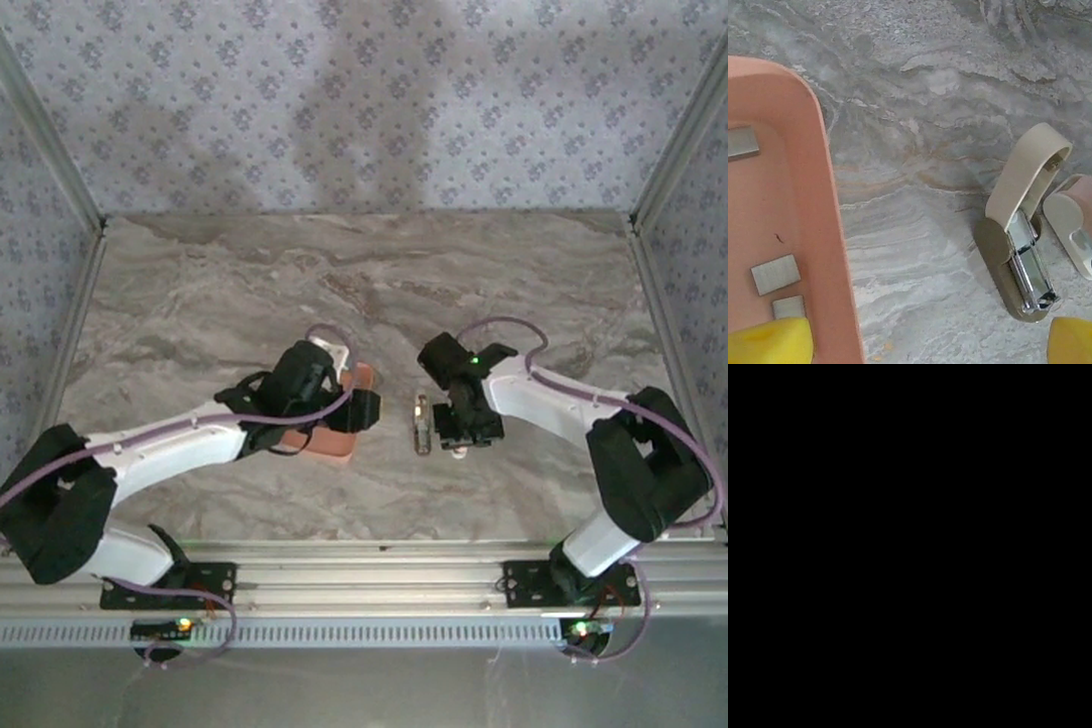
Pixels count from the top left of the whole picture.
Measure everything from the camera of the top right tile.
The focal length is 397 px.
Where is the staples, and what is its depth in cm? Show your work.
Pixel: (731, 143)
Endpoints: (729, 129), (735, 160)
Apparent size = sqrt((735 - 729)**2 + (160 - 129)**2) = 32 px
Physical size ~ 1.4 cm
Distance from the camera = focal length * physical size / apparent size = 397 * 1.4 / 32 = 17.4 cm
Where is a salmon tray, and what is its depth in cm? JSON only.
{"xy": [831, 252], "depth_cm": 14.8}
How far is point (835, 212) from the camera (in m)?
0.143
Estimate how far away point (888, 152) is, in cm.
20.8
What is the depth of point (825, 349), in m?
0.164
